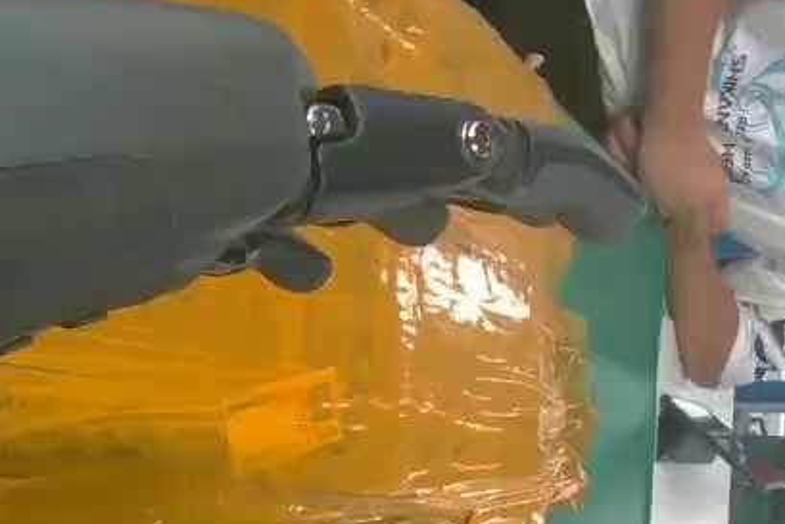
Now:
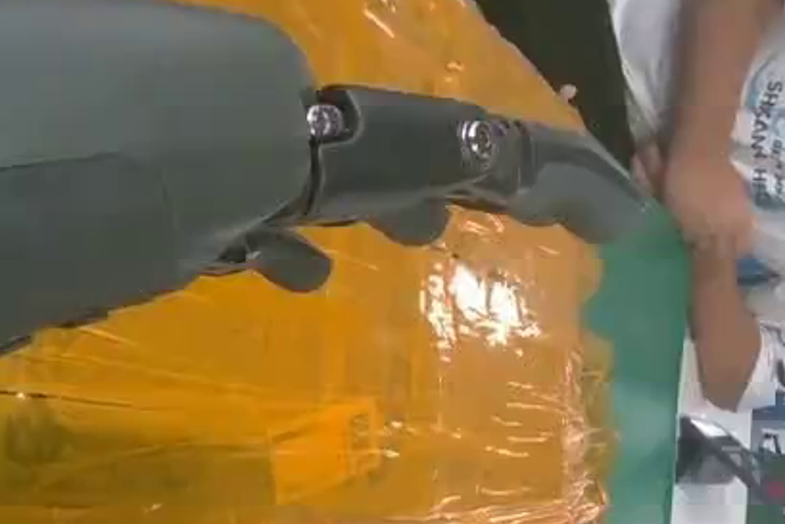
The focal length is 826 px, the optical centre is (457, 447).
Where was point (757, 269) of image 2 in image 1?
[733, 246]
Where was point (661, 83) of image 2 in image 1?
[630, 49]
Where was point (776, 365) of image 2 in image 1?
[754, 341]
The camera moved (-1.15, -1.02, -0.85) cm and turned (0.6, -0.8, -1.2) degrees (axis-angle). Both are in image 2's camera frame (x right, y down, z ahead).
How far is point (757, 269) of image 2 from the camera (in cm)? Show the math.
In image 1: (733, 246)
Lens distortion: small
With the camera's turn undone = (733, 246) rotated by (-0.6, 0.8, 1.2) degrees = (749, 260)
Parallax in y = 260 - 269 = -9 px, too small to triangulate
Estimated depth ≈ 91.5 cm
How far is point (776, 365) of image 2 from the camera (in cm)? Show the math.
In image 1: (754, 341)
Lens distortion: small
With the camera's turn undone = (754, 341) rotated by (-0.6, 0.8, 1.2) degrees = (769, 356)
Parallax in y = 356 - 365 = -9 px, too small to triangulate
Estimated depth ≈ 97.4 cm
